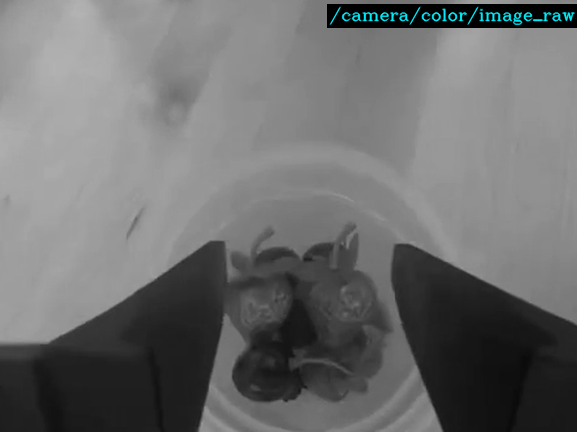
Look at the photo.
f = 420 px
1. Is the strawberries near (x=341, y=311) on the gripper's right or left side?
right
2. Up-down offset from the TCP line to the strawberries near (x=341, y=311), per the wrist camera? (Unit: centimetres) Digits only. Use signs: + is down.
3.9
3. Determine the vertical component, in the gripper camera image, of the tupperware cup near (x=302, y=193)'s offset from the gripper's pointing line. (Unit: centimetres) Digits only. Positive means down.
-0.2
